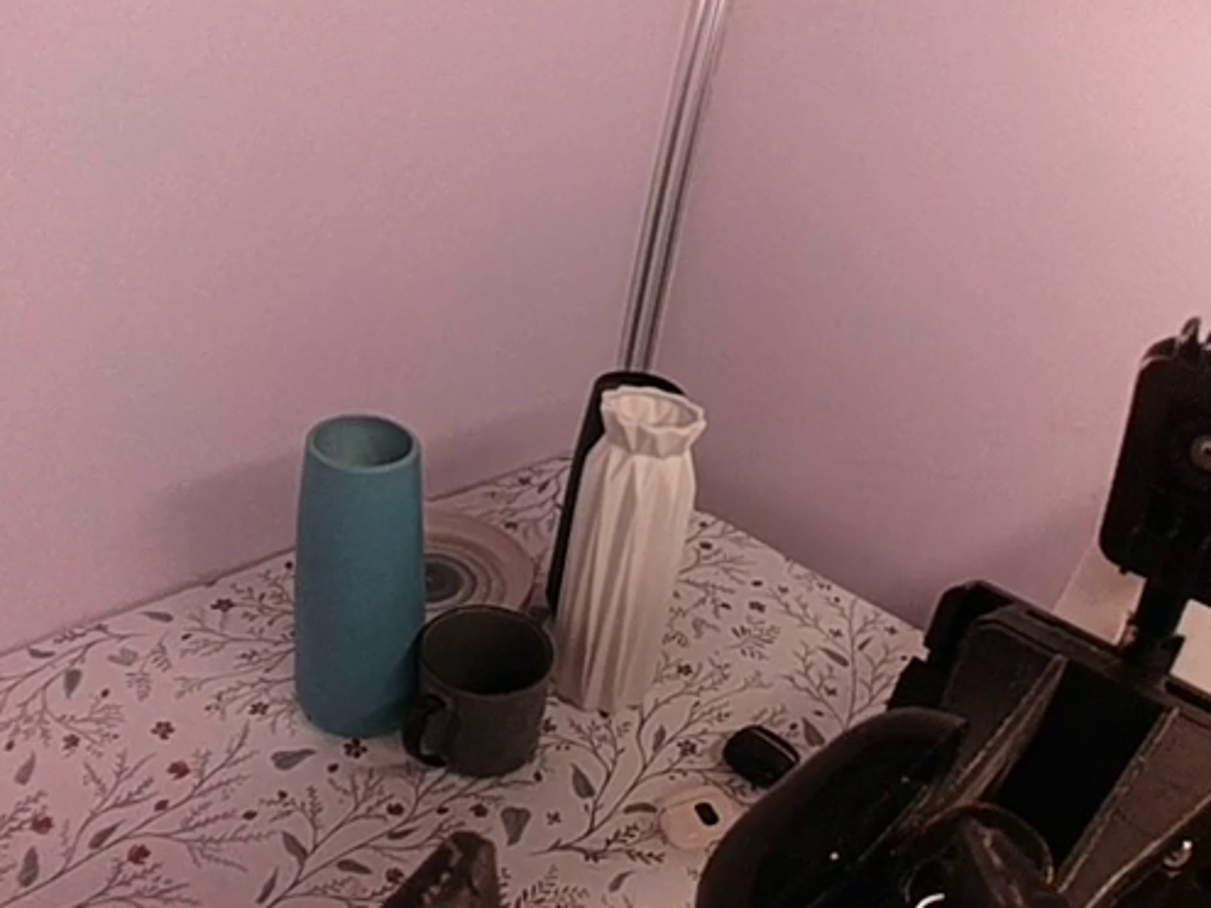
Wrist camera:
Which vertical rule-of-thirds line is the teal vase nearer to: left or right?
Left.
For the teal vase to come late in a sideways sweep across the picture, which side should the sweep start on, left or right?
Right.
